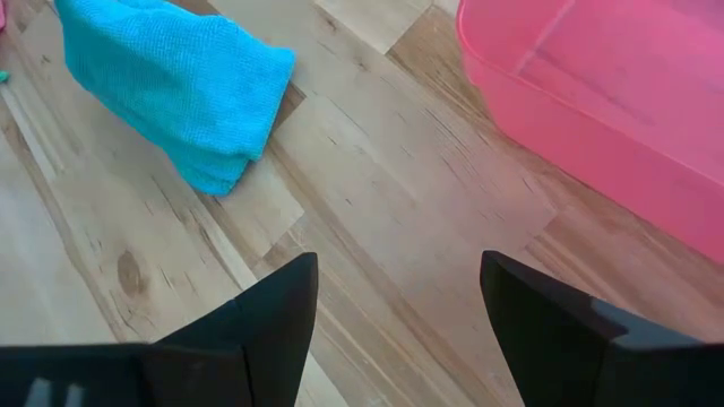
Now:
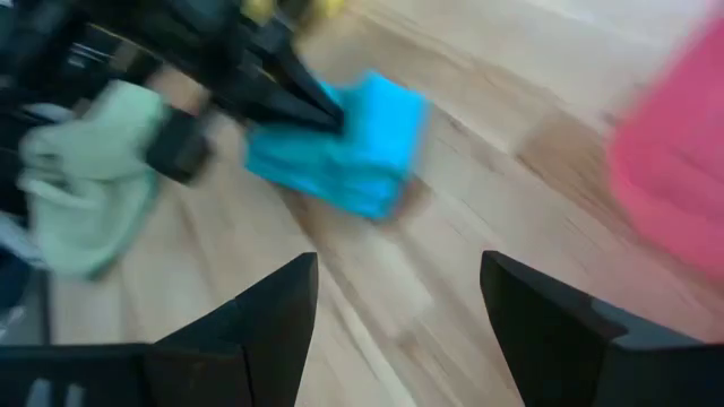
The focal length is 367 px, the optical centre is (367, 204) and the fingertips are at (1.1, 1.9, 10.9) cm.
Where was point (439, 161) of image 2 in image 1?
[315, 65]
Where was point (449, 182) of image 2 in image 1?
[324, 86]
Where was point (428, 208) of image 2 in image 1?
[302, 117]
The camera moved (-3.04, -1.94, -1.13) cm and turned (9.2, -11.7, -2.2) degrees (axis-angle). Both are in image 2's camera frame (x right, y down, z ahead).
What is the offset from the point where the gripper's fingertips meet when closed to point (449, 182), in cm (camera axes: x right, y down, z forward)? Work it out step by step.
Match in image 1: (324, 86)
Lens distortion: small
Corrected for the turn = (324, 86) rotated by (-9.2, 11.7, 2.2) degrees = (403, 149)
Parallax in x = 403 - 449 = -46 px
Pixels from centre = 403 - 367 = 36 px
Depth = (focal length * move right - pixels from centre * move ahead) / parallax = (367 * (-3.04) - 36 * (-1.13)) / (-46) = (-1115.68 - (-40.68)) / (-46) = -1075 / (-46) = 23.4 cm
Right of the camera = (x - centre x) * depth / focal length = (449 - 367) * 23.4 / 367 = 5.2 cm
Down from the camera = (y - centre y) * depth / focal length = (182 - 204) * 23.4 / 367 = -1.4 cm
Offset = (right, down, depth) - fingertips = (5.2, -1.4, 23.4) - (1.1, 1.9, 10.9) = (4.1, -3.3, 12.5) cm
Would the fingertips close on that exact spot? no
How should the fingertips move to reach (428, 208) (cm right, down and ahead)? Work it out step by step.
Match in image 1: (302, 117)
Lens distortion: small
Corrected for the turn = (302, 117) rotated by (-9.2, 11.7, 2.2) degrees = (381, 178)
Parallax in x = 381 - 428 = -47 px
Pixels from centre = 381 - 367 = 14 px
Depth = (focal length * move right - pixels from centre * move ahead) / parallax = (367 * (-3.04) - 14 * (-1.13)) / (-47) = (-1115.68 - (-15.82)) / (-47) = -1099.86 / (-47) = 23.4 cm
Right of the camera = (x - centre x) * depth / focal length = (428 - 367) * 23.4 / 367 = 3.9 cm
Down from the camera = (y - centre y) * depth / focal length = (208 - 204) * 23.4 / 367 = 0.3 cm
Offset = (right, down, depth) - fingertips = (3.9, 0.3, 23.4) - (1.1, 1.9, 10.9) = (2.8, -1.6, 12.5) cm
Would the fingertips close on that exact spot? no
